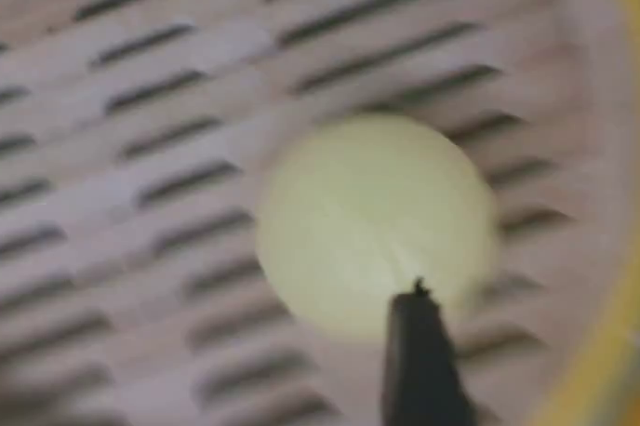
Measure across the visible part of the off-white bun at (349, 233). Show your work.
Actual size ≈ 5.7 cm
Endpoints: (259, 261), (491, 191)
Size in pixels = √((491 − 259)² + (261 − 191)²) = 242 px
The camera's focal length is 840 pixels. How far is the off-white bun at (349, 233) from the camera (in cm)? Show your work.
Depth = focal length × actual size ÷ size in pixels = 840 × 5.7 ÷ 242 = 19.8 cm
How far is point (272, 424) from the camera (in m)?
0.216
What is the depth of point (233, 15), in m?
0.232
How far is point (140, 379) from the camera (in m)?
0.220
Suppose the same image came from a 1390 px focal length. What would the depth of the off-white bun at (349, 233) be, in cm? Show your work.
Depth = focal length × actual size ÷ size in pixels = 1390 × 5.7 ÷ 242 = 32.7 cm
